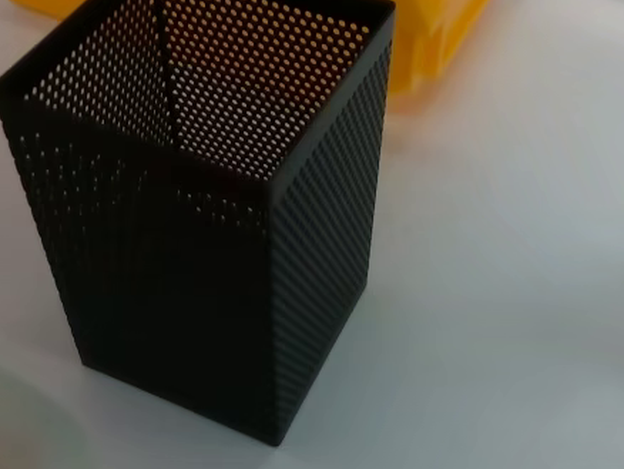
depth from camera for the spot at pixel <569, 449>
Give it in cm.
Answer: 26 cm.
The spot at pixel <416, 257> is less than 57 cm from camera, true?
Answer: Yes.
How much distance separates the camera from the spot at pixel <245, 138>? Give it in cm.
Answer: 27 cm.
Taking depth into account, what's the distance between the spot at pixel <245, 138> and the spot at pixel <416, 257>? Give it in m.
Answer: 0.08 m.
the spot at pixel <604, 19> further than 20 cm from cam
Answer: Yes.
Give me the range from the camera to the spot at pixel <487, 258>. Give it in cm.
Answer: 31 cm.
